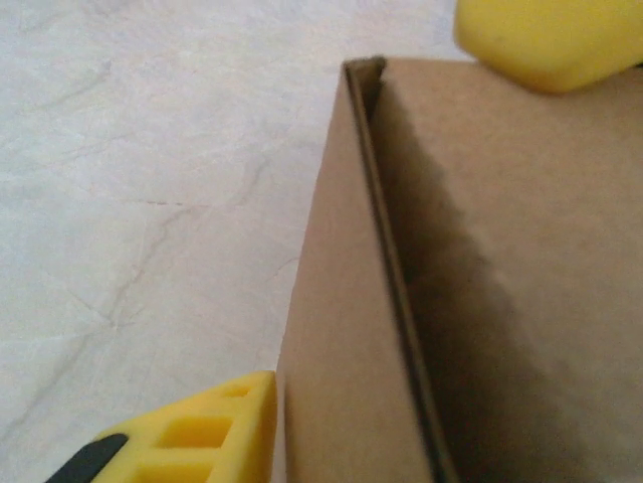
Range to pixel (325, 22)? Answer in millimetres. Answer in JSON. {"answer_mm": 363}
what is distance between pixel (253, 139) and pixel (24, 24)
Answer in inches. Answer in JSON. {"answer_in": 8.0}
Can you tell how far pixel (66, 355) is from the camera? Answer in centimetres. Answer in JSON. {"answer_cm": 15.1}
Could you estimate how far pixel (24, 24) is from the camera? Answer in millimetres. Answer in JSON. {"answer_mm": 286}
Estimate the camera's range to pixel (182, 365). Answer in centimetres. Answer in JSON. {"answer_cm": 15.5}
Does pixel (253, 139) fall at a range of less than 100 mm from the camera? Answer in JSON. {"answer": false}
